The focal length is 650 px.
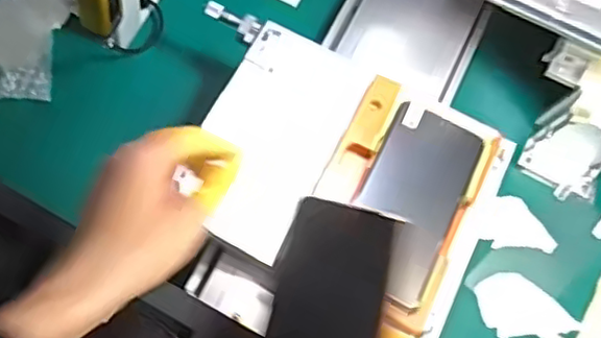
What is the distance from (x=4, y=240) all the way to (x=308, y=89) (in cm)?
28.5

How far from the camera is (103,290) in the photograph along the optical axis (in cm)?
31.7

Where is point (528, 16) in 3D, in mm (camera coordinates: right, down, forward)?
(180, -124, 560)

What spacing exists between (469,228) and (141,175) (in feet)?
0.989

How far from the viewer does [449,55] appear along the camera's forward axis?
2.091 ft

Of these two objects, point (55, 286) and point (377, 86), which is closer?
point (55, 286)

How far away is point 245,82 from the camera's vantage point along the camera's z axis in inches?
21.90

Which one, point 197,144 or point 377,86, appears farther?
point 377,86

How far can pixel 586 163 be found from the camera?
27.89 inches

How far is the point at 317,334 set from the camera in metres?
0.393

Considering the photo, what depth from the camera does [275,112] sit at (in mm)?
560

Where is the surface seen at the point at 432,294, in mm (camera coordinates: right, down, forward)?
(94, 93, 510)

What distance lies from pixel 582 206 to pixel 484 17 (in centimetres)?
20.9

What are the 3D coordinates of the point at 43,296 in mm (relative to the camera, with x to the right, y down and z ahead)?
(-125, 63, 303)

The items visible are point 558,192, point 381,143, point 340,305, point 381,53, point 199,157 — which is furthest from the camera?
point 558,192

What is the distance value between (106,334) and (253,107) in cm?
22.3

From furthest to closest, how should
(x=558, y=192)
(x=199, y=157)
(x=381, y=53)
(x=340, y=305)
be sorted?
(x=558, y=192) → (x=381, y=53) → (x=340, y=305) → (x=199, y=157)

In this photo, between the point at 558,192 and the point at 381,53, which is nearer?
the point at 381,53

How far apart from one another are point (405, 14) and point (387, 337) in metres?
0.350

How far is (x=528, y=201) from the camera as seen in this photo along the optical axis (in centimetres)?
69.4

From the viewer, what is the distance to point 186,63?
2.508ft

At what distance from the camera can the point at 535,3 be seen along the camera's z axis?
1.794 ft

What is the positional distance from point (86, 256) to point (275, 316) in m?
0.132
